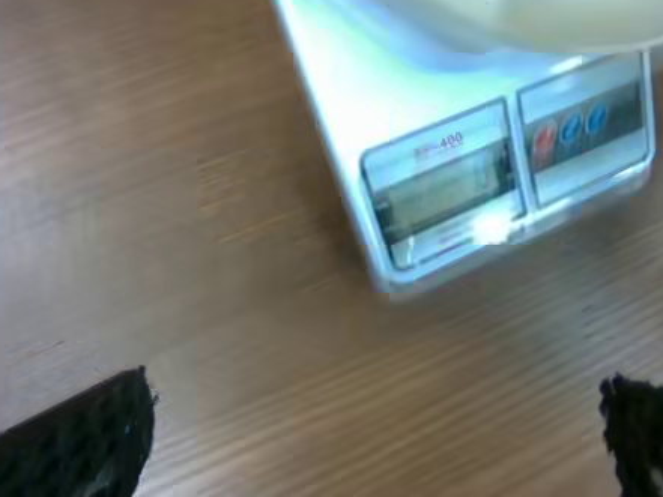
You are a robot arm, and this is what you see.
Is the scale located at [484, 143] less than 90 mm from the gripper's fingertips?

No.

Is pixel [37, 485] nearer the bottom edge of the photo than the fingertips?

Yes.

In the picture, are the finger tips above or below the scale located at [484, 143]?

Below.

